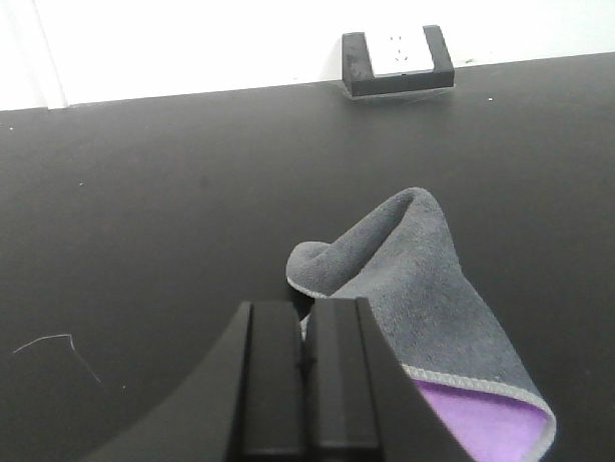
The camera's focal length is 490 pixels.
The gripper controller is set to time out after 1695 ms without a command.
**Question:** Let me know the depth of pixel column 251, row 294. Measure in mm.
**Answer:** 356 mm

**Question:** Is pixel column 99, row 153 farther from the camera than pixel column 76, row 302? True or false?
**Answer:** true

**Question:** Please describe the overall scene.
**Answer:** A rumpled gray cloth with a purple area showing near its lower edge lies on a dark surface, partly hidden by the dark gripper in the foreground. A black and white object that resembles a power outlet stands at the far edge of the surface, in front of a bright white background. A thin, light-colored strand or mark is visible on the left.

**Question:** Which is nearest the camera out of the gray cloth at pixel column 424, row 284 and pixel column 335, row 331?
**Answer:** pixel column 335, row 331

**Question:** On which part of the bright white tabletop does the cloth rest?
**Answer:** The tabletop is dark, not white.

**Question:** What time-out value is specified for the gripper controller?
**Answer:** The specified time-out value is 1695 ms.

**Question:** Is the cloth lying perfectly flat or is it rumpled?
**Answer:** It is rumpled and partly folded.

